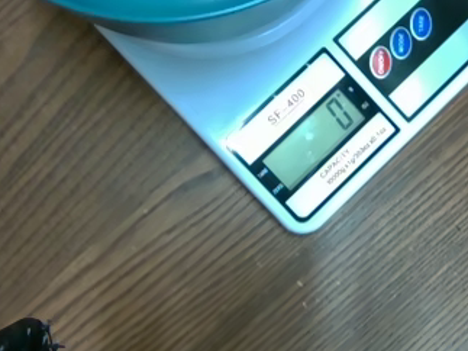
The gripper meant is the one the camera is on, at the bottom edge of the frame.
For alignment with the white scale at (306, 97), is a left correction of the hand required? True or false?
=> false
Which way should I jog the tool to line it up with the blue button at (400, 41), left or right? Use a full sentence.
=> Aligning the TCP with the blue button at (400, 41) requires a shift to the right.
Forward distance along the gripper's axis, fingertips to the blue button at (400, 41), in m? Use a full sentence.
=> Looking down the gripper's axis, the fingertips are behind the blue button at (400, 41) by 0.169 m.
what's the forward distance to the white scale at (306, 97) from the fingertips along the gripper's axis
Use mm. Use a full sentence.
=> Along the gripper's pointing direction, the white scale at (306, 97) lies ahead of the fingertips by 151 mm.
